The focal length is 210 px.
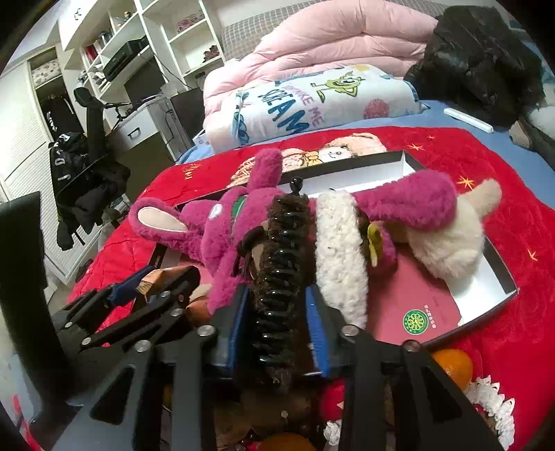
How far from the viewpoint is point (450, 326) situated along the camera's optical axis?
105 millimetres

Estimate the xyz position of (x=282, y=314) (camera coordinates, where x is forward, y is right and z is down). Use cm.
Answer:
(10.1, 0.3, 3.9)

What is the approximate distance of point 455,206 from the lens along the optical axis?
0.311 ft

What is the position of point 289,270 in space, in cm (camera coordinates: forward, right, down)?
(11.3, 0.7, 1.9)

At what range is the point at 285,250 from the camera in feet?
0.385

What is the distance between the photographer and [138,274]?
158mm

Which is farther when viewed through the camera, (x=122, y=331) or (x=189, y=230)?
(x=189, y=230)

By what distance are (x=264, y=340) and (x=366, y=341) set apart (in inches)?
1.93

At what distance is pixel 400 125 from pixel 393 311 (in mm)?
436

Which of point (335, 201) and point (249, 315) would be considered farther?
point (335, 201)

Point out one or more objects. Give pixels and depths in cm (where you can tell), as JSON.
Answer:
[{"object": "magenta plush rabbit", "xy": [221, 236], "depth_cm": 16.5}, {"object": "pink booklet", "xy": [426, 306], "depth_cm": 12.4}, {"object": "white lace scrunchie", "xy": [492, 399]}, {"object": "white fluffy plush", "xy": [447, 239], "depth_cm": 10.1}]

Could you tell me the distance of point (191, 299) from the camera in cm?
15.7

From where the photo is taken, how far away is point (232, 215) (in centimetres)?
16.9

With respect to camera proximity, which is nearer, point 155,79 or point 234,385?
point 234,385

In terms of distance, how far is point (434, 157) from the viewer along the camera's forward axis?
246 millimetres

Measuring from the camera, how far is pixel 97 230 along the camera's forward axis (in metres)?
1.448

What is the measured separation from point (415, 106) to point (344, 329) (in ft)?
2.012

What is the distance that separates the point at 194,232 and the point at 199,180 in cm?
23.7
